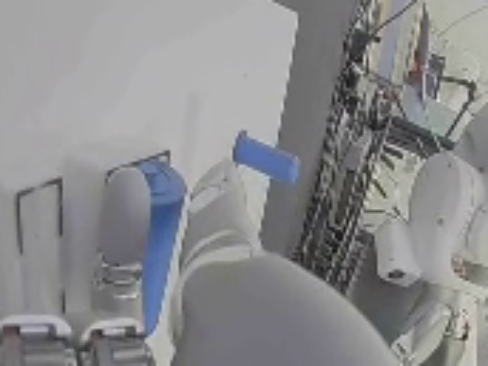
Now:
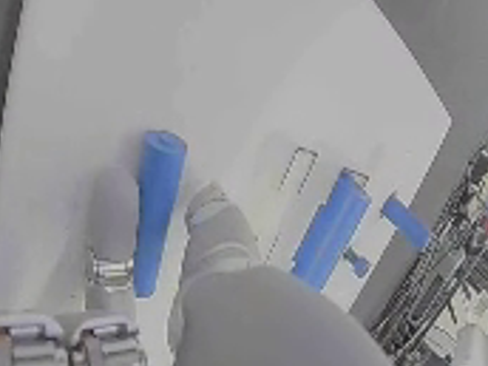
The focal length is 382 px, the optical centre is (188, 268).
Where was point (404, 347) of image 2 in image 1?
[336, 256]
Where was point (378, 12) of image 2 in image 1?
out of view
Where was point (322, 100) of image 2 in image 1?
[51, 112]
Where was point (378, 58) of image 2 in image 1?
[131, 6]
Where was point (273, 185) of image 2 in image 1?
[30, 250]
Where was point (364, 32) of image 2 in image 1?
out of view
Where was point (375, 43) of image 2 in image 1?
out of view
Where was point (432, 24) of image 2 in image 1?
out of view
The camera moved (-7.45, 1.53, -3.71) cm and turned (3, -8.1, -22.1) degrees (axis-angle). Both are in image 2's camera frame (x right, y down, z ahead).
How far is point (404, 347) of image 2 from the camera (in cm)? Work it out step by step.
Same point in image 1: (336, 256)
Lens distortion: too large to triangulate
Depth ~ 68.5 cm
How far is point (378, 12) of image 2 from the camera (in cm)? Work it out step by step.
Same point in image 1: out of view, so can't triangulate
Depth ~ 16.3 cm
